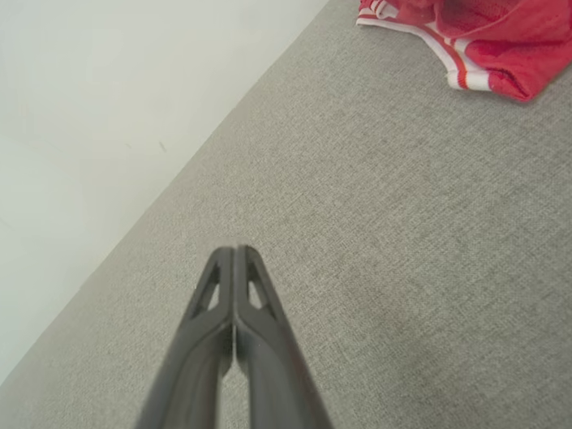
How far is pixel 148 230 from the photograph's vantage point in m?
0.406

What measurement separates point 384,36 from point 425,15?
5.6 cm

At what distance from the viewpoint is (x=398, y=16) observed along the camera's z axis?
25.2 centimetres

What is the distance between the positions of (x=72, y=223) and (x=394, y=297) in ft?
2.066

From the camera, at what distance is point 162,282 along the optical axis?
1.007 feet

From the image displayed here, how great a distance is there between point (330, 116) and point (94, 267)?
23.29 inches

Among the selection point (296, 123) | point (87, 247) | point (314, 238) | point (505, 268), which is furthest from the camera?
point (87, 247)

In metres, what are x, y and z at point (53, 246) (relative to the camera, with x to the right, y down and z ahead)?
(-0.409, 0.055, 0.660)

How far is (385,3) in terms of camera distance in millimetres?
265

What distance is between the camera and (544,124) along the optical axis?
0.553 ft

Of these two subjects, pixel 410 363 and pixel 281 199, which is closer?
pixel 410 363

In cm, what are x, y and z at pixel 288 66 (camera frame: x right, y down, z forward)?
(0.1, -13.8, 38.6)

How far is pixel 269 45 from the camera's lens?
23.23 inches

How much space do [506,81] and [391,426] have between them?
0.478 ft

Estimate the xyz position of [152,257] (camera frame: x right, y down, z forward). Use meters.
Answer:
(-0.122, 0.039, 0.352)

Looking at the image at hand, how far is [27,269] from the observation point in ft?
2.196

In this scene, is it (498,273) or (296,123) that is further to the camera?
(296,123)

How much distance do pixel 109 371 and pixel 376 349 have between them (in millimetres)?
225

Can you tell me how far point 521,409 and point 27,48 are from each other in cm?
64.8

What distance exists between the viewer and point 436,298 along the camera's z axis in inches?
6.30

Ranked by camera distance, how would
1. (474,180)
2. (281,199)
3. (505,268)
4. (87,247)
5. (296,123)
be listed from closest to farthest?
(505,268) < (474,180) < (281,199) < (296,123) < (87,247)

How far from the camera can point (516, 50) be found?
0.177 m

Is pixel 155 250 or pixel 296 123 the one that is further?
pixel 155 250
